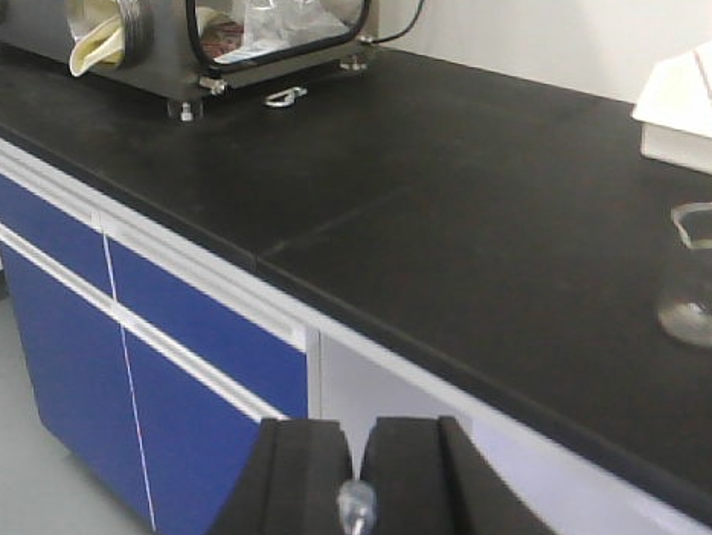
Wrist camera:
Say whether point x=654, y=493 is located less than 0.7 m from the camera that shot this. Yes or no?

Yes.

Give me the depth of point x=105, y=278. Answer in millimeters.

1039 mm.

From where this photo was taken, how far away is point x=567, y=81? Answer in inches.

49.3 in.

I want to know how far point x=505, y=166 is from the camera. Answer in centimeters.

95.1 cm.

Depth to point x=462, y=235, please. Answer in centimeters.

78.7 cm.

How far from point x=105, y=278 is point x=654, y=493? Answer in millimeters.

774 mm.

